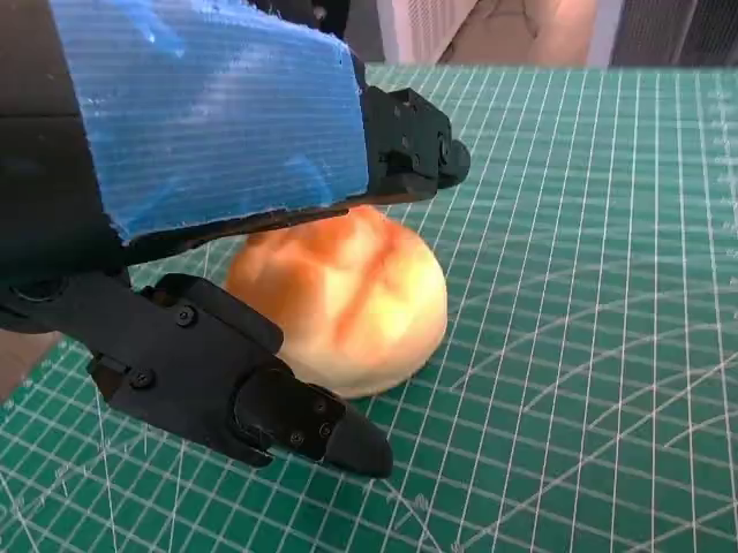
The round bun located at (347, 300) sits 0.135 metres from the camera.
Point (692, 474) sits 0.127 metres from the camera.
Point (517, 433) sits 0.142 metres from the camera.
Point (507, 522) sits 0.126 metres from the camera.
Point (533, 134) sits 0.241 metres from the camera.
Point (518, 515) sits 0.127 metres from the camera.
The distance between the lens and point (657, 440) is 0.134 metres.
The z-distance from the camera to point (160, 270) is 0.217 metres.
